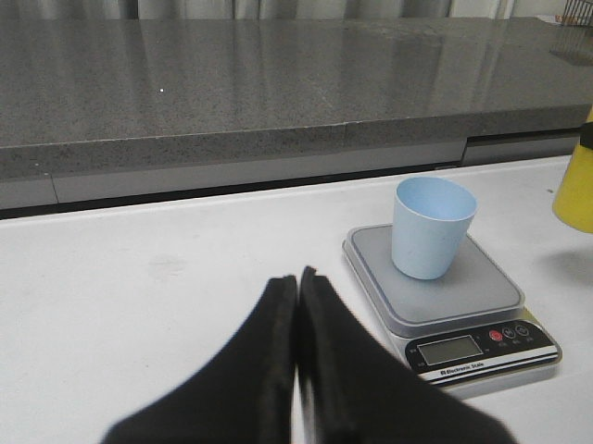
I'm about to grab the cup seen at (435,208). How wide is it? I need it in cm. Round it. 7 centimeters
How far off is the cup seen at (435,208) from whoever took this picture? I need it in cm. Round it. 46 centimeters
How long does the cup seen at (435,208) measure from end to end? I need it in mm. 100 millimeters
